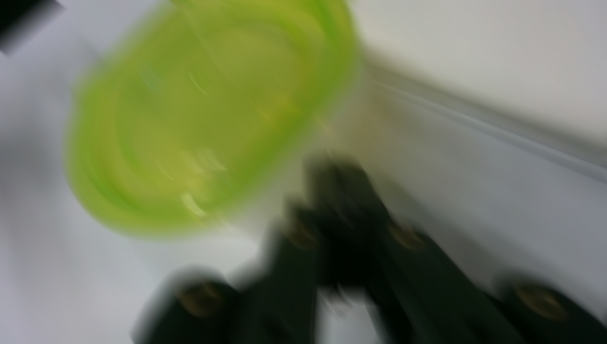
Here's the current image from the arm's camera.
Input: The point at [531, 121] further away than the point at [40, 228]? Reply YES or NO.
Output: NO
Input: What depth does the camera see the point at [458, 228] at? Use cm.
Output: 11.1 cm
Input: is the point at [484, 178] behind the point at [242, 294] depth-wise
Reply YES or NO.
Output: YES
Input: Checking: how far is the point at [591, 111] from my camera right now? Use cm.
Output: 9.9 cm
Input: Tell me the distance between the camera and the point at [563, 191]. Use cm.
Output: 10.4 cm
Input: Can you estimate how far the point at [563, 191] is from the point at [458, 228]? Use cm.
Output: 3.6 cm
